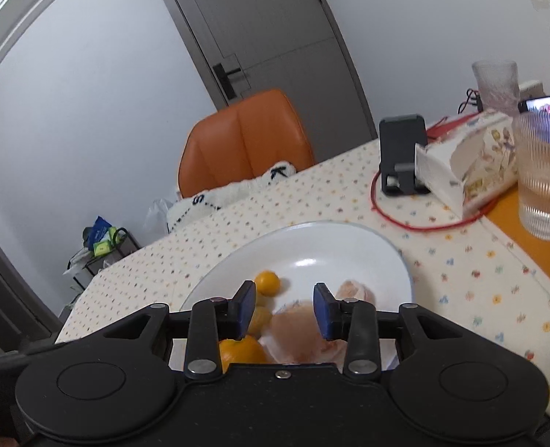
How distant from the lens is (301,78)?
1.494 meters

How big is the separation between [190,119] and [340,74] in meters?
0.975

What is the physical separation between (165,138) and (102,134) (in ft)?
1.575

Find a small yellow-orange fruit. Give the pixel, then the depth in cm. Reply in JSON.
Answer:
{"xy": [268, 281], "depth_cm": 25.3}

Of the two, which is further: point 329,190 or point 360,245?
point 329,190

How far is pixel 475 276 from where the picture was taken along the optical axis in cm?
17.5

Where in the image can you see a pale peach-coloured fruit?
(296,329)

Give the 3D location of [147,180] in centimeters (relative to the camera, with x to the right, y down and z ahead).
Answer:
(-87.0, -29.0, 170.5)

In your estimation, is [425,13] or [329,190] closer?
[329,190]

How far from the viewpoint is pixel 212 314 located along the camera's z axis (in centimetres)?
8.5

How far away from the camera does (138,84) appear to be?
140.4 centimetres

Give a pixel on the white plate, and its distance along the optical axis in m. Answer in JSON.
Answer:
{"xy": [348, 244], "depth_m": 0.239}

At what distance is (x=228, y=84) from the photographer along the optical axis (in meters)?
1.469

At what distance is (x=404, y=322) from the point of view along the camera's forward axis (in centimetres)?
7.7

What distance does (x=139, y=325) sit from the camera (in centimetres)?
8.1

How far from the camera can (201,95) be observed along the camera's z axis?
4.906 feet

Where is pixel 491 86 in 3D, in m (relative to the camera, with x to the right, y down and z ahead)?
(0.300, -0.192, 0.255)

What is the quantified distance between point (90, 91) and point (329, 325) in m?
1.997

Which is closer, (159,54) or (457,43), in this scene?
(457,43)

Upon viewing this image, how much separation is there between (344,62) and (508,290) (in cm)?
170.2
